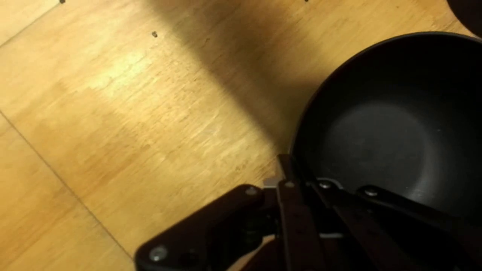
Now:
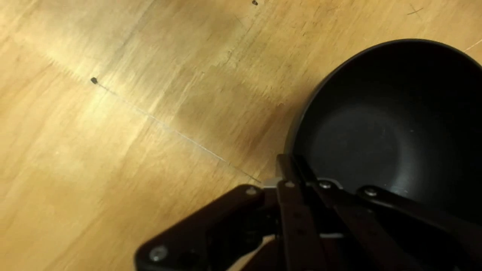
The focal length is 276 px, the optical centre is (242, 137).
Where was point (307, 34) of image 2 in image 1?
[199, 80]
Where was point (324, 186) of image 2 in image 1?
on the gripper
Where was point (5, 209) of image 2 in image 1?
out of view
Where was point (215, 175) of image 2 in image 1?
[54, 200]
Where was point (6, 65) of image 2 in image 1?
out of view
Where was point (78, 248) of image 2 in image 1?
out of view
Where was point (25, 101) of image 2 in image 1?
out of view
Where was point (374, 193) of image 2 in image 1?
on the gripper
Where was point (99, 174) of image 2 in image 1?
out of view
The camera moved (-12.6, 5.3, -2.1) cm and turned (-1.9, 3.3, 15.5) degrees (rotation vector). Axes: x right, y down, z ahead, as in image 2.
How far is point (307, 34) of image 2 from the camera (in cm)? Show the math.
Same point in image 1: (199, 80)
Lens distortion: small
Corrected for the turn = (199, 80) rotated by (1.9, -3.3, -15.5) degrees = (167, 86)
Parallax in x = 167 - 307 = -140 px
Pixels from centre = 167 - 242 = -75 px
Depth = (focal length * move right - pixels from centre * move ahead) / parallax = (276 * (-12.6) - (-75) * (-2.1)) / (-140) = (-3477.6 - 157.5) / (-140) = -3635.1 / (-140) = 26.0 cm
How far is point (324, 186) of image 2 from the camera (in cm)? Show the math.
Same point in image 1: it moves with the camera, so can't triangulate
Estimated depth ~ 12.8 cm
